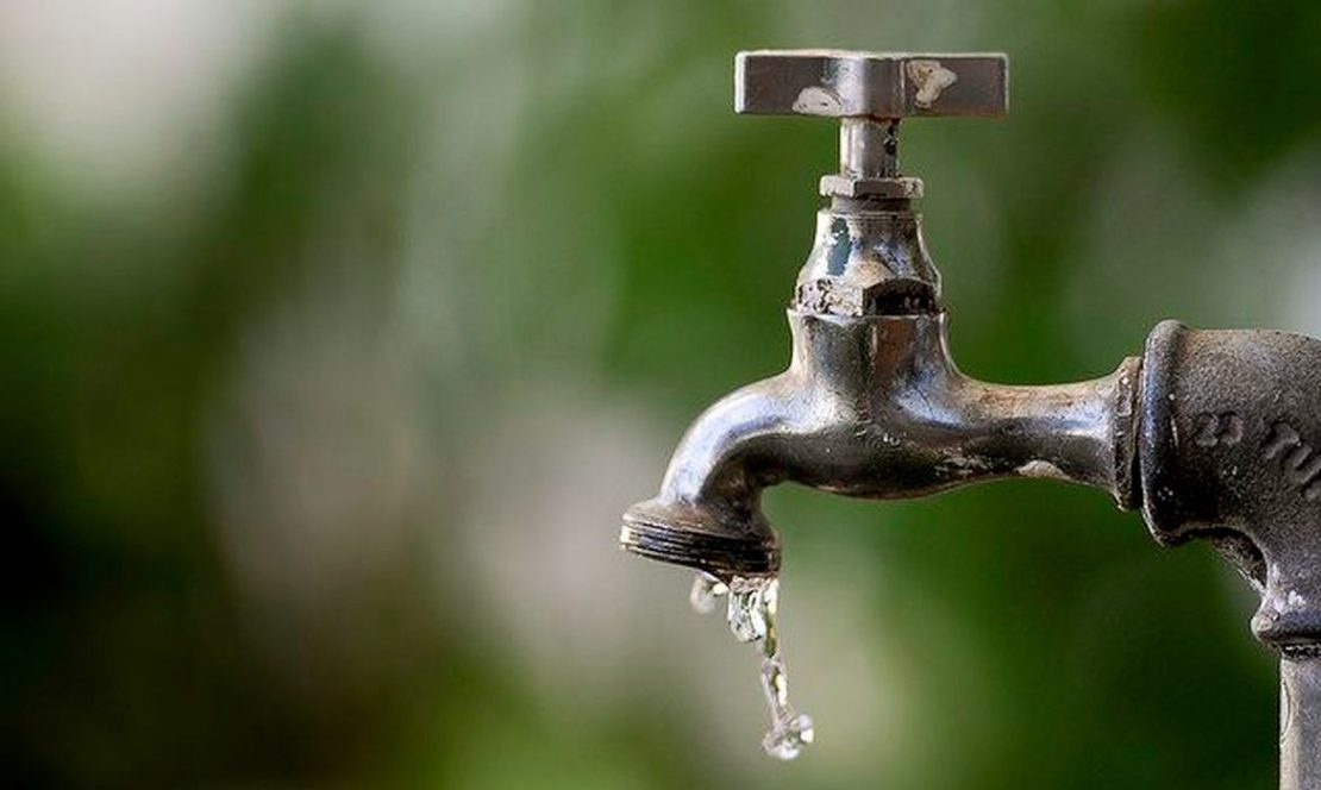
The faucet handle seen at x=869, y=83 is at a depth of 52.0 cm.
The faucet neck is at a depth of 53.1 cm.
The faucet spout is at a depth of 53.8 cm.
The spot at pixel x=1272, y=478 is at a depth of 51.5 cm.
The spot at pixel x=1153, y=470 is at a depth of 51.5 cm.
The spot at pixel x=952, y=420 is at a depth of 53.7 cm.
